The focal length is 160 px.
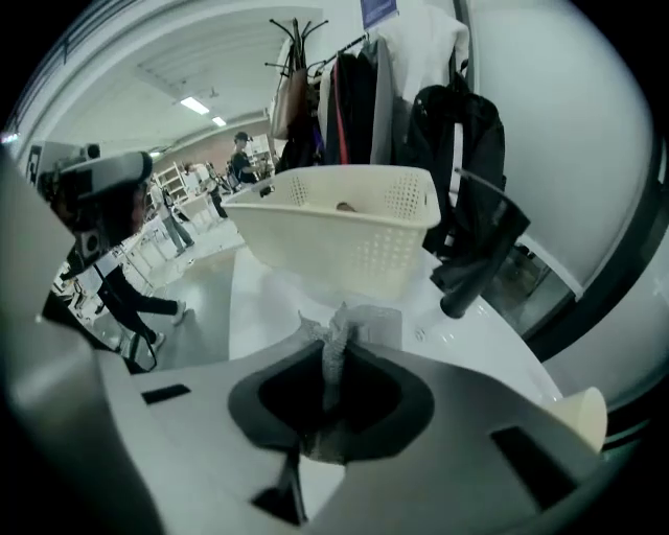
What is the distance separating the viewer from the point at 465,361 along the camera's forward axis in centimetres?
16.5

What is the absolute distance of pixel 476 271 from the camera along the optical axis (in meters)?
0.16

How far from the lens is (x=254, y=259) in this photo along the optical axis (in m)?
0.35

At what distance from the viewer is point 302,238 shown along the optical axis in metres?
0.22

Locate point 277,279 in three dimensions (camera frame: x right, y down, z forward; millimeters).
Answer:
(-110, 28, 302)

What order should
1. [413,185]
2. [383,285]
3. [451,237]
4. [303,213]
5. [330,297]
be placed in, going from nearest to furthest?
1. [303,213]
2. [383,285]
3. [330,297]
4. [413,185]
5. [451,237]

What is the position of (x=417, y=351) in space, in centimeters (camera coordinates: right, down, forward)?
(12.2, 12.5, 19.6)

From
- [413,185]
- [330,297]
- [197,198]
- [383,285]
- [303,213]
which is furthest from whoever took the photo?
[197,198]

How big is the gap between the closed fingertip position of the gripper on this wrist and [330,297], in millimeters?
155

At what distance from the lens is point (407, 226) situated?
13.7 centimetres

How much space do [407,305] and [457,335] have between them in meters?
0.09

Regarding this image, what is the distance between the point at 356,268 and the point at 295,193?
338 mm

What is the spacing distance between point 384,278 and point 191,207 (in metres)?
4.29

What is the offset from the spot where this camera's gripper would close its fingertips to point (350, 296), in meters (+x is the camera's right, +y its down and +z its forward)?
(0.036, -0.002, 0.151)

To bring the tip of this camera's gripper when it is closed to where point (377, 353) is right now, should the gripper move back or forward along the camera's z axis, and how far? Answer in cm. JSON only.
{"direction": "back", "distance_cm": 2.5}

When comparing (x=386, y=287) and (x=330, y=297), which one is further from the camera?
(x=330, y=297)

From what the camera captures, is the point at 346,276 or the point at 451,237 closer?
the point at 346,276

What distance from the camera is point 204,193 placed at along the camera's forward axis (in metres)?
2.83

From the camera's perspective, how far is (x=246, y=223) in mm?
252

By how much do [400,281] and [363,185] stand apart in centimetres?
26.4

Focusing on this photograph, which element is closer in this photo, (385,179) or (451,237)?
(385,179)

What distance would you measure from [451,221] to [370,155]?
390 millimetres

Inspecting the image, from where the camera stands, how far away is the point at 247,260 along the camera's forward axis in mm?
351

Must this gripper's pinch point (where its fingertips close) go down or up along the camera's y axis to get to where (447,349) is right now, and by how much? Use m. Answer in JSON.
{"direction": "down", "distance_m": 0.071}

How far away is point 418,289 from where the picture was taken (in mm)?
256

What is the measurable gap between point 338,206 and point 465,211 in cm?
33.8

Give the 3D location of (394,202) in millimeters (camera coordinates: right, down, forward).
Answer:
(143, -148, 341)
